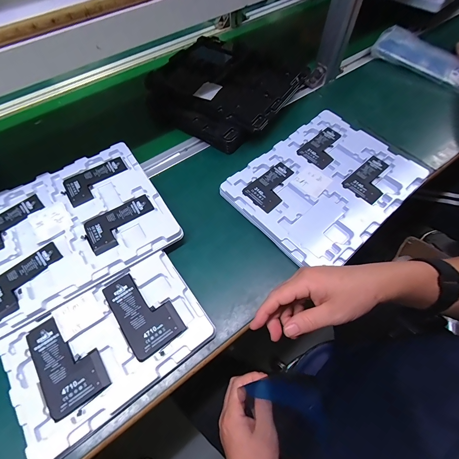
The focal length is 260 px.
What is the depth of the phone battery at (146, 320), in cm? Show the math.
Endpoints: (120, 278), (164, 346)
Physical size: about 10.3 cm
Size in the image = sqrt((164 - 120)^2 + (346 - 278)^2) = 81 px
Distance = focal length * physical size / size in the image = 260 * 10.3 / 81 = 33.1 cm
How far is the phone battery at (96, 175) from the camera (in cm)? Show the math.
Endpoints: (66, 194), (126, 167)
Physical size: about 10.6 cm
Size in the image = sqrt((126 - 66)^2 + (194 - 167)^2) = 66 px
Distance = focal length * physical size / size in the image = 260 * 10.6 / 66 = 41.8 cm
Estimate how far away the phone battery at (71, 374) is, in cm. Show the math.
Endpoints: (47, 320), (83, 404)
Physical size: about 10.7 cm
Size in the image = sqrt((83 - 47)^2 + (404 - 320)^2) = 91 px
Distance = focal length * physical size / size in the image = 260 * 10.7 / 91 = 30.6 cm
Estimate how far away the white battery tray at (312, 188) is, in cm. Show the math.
Endpoints: (372, 135), (271, 240)
Physical size: about 24.9 cm
Size in the image = sqrt((372 - 271)^2 + (240 - 135)^2) = 146 px
Distance = focal length * physical size / size in the image = 260 * 24.9 / 146 = 44.3 cm
